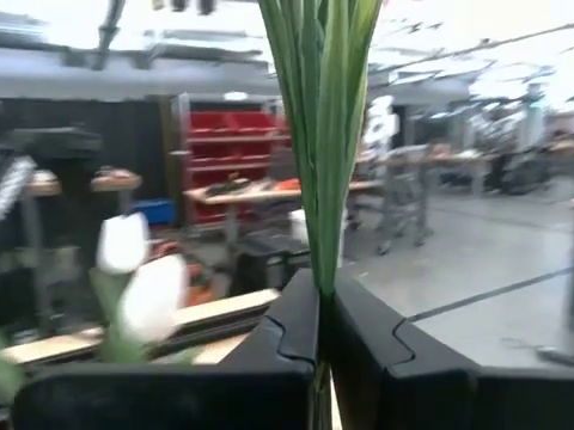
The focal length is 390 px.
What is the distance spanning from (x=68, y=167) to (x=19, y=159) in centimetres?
9.5

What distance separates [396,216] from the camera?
4338mm

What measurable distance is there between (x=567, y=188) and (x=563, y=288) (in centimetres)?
236.5

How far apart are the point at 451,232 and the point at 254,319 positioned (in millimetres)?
4273

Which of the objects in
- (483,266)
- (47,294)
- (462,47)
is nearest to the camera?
(47,294)

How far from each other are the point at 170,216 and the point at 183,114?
44.94 inches

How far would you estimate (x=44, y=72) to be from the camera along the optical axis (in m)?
3.927

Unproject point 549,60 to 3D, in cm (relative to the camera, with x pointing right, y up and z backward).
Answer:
(301.8, 178.2, -443.3)

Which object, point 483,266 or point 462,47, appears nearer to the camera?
point 483,266

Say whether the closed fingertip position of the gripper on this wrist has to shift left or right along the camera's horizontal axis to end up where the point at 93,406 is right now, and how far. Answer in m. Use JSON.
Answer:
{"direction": "left", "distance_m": 0.028}

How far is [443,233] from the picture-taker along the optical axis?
4535 millimetres

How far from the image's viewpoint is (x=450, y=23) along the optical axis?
4.667 metres

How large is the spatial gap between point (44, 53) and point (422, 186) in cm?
424.3

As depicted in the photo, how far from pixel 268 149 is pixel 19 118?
8.439 ft

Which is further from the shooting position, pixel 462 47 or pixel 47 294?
pixel 462 47

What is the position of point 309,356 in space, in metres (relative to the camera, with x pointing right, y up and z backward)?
(0.003, -0.022, -0.060)

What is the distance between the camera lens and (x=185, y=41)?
173.64 inches

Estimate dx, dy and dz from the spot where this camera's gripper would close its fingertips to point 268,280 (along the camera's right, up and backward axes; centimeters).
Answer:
(-12.6, -38.7, -229.9)

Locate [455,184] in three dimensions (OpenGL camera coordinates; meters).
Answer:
(2.288, 0.415, -5.270)

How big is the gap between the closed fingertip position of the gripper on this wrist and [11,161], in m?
0.508

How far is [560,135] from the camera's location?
467.2cm

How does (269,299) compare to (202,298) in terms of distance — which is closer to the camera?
(269,299)

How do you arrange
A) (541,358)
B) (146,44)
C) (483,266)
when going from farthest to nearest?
(146,44) > (483,266) > (541,358)

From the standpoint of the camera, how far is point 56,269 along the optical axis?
104.20 inches

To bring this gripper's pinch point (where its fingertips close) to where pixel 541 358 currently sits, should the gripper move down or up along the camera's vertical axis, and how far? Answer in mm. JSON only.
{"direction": "down", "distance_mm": 763}

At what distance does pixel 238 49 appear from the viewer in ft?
15.089

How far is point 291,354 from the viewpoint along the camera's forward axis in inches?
2.37
